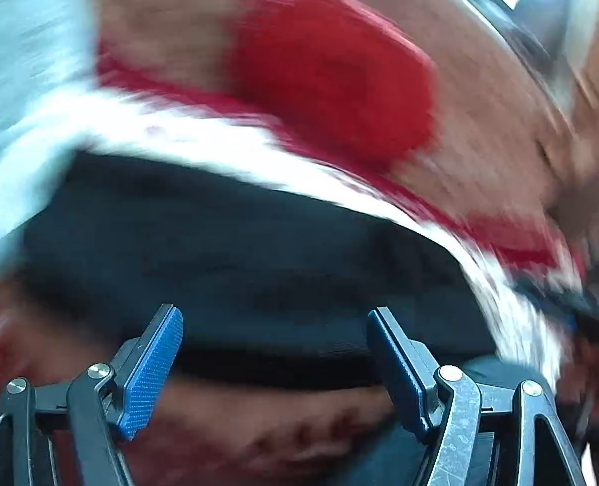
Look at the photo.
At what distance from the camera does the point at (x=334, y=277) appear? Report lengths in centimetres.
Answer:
24.1cm.
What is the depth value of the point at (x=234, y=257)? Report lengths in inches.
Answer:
8.1in.
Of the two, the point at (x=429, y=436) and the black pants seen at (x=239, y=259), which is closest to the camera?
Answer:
The point at (x=429, y=436).
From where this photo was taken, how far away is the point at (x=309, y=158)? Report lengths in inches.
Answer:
14.6in.
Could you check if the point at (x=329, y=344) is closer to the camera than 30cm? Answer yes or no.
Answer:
Yes.
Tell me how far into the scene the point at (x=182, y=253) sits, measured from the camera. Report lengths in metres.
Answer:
0.185m.
